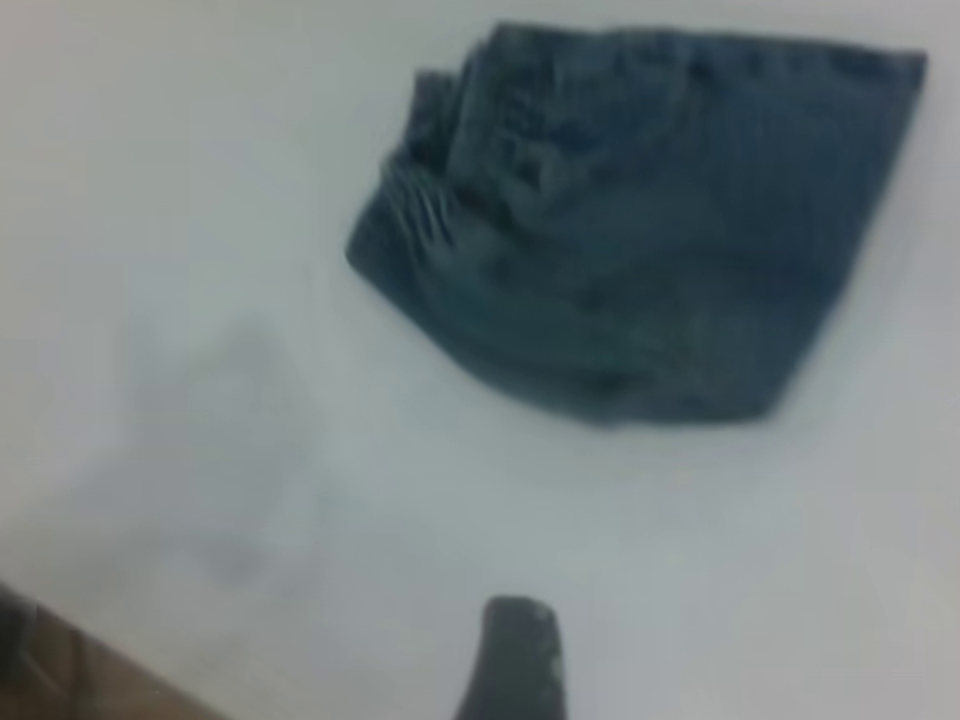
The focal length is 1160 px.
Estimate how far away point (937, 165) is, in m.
0.606
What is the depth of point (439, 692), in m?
0.575
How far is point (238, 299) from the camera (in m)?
0.698
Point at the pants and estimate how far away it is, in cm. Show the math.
Pixel: (646, 221)
Edges: (413, 99), (847, 278)
Span in pixels = √((847 − 413)² + (278 − 99)²) = 469 px
Real span ≈ 26.0 cm
Distance = focal length × real span / span in pixels = 1160 × 26.0 / 469 = 64.3 cm
